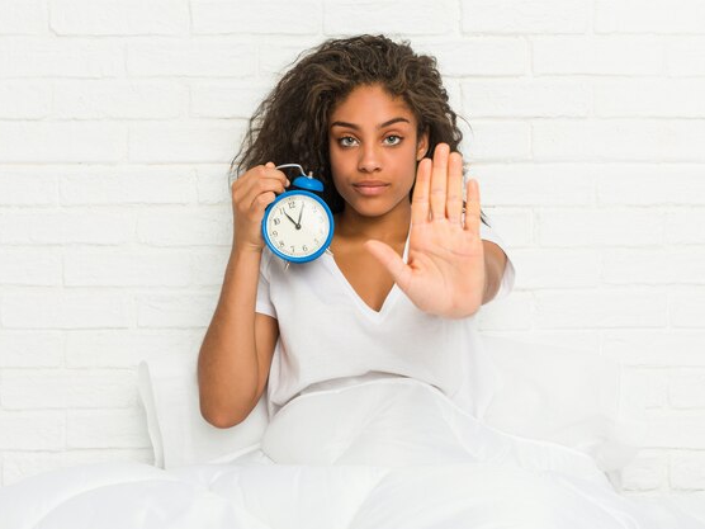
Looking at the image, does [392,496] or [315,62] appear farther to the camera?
[315,62]

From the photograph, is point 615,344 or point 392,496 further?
point 615,344

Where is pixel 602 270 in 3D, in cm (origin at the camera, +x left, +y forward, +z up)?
(-52, 200, -1)

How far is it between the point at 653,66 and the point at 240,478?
122 cm

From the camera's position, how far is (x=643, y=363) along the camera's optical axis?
79.3 inches

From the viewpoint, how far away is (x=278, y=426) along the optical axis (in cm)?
179

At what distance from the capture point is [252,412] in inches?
74.5

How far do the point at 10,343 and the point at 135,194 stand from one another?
16.0 inches

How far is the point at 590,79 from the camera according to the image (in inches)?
77.5

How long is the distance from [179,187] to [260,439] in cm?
54

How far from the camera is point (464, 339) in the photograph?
186 centimetres

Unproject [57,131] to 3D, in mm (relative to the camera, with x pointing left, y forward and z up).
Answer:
(606, 1974, 274)

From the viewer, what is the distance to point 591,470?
1.78 metres

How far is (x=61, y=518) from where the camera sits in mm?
1201

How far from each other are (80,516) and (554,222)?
116cm

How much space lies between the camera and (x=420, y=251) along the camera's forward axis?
1518 millimetres

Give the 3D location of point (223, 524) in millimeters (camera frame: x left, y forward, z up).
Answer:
(161, 1202, -326)

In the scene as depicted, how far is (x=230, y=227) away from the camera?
6.48 ft

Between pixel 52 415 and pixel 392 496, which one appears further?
pixel 52 415

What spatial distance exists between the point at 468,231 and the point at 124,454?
95 cm

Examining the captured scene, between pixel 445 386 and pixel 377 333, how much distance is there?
0.57 feet
